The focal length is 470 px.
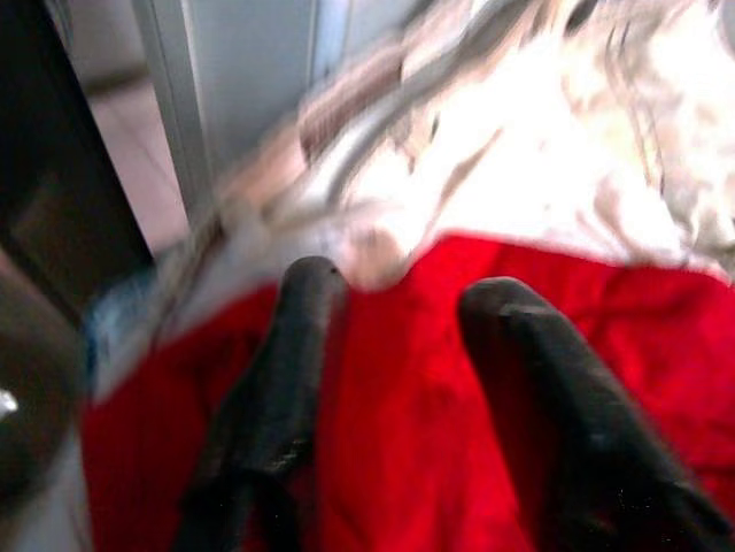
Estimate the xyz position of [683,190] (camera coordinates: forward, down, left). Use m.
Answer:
(0.208, -0.037, -0.143)

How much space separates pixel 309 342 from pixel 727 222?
0.709ft

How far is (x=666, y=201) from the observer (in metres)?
0.205

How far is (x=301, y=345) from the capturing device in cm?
6.7

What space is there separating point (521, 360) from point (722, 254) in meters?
0.173

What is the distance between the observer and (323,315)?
0.075 m

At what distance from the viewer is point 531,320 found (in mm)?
75

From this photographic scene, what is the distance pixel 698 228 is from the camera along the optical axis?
0.656 ft

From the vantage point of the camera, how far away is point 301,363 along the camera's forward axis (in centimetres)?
6.5

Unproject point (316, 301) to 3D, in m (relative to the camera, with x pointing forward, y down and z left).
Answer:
(0.078, 0.005, 0.009)

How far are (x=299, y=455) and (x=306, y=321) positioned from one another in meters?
0.021

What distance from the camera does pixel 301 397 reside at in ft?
0.200

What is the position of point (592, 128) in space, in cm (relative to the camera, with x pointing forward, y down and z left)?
(21.5, -6.7, -10.5)

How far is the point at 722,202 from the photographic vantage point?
207mm

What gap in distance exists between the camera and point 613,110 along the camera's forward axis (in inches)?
8.41
